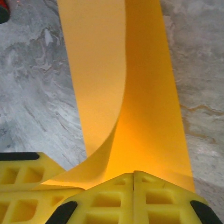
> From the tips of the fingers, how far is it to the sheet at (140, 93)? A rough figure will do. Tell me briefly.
My estimate: 0.05 m.
